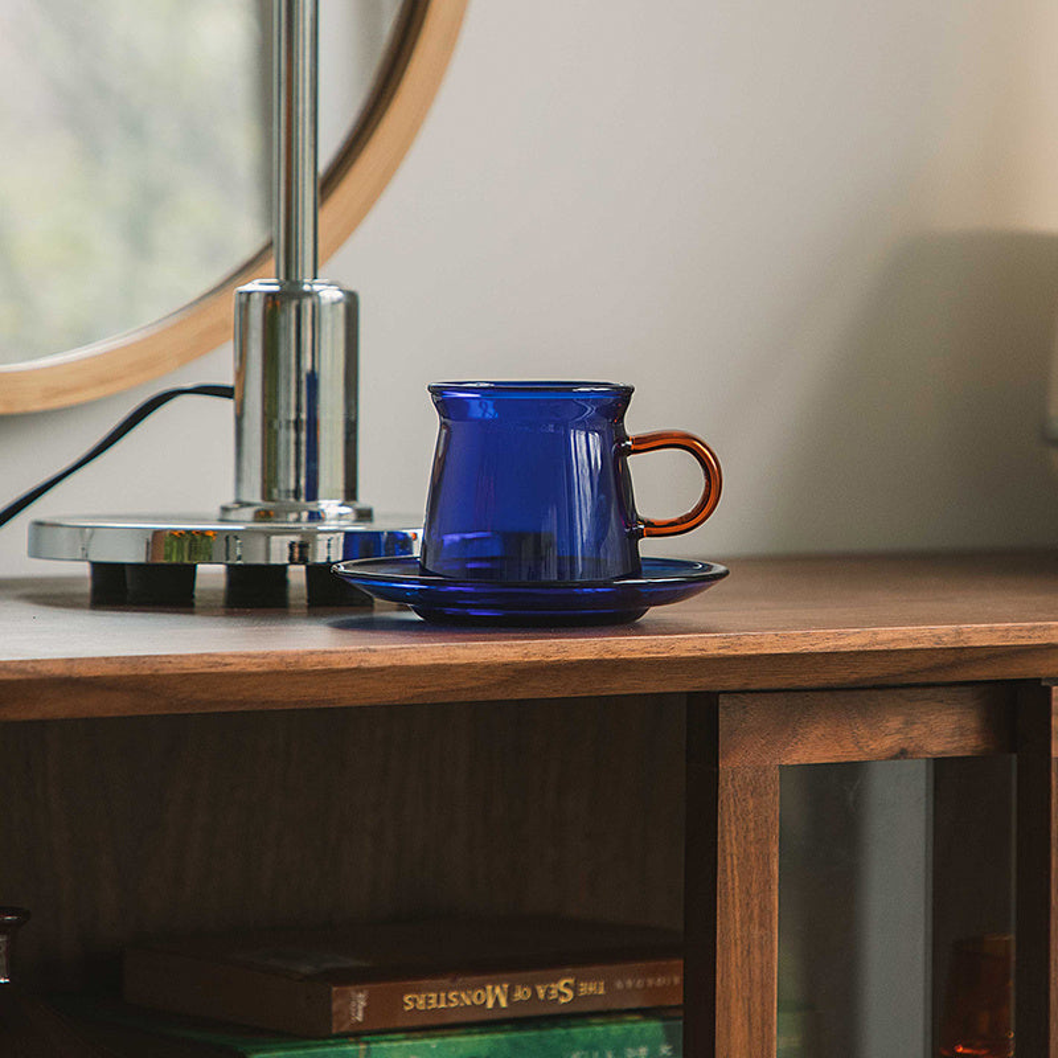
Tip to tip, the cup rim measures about 79 millimeters.
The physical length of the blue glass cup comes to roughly 110 millimeters.
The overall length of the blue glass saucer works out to 149 millimeters.
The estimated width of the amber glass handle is 36 millimeters.
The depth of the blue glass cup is 929 millimeters.
